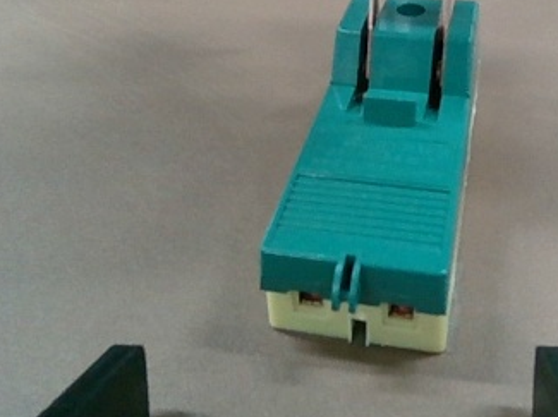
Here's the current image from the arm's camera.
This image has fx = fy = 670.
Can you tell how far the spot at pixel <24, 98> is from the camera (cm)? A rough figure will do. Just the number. 27
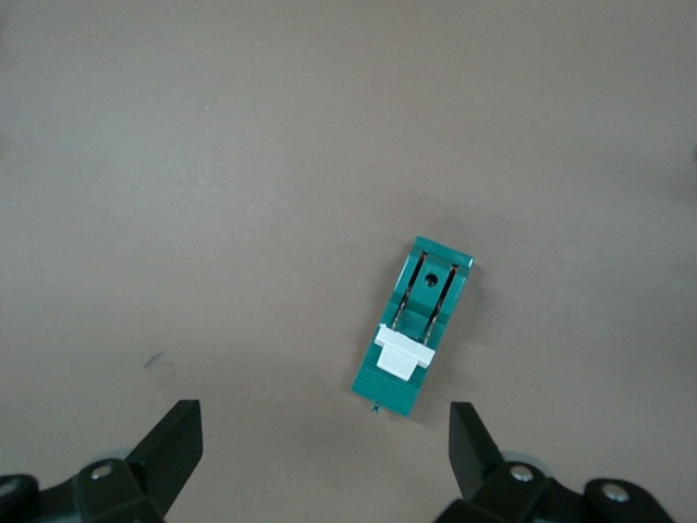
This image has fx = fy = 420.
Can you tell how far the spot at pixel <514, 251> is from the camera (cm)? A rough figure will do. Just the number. 32
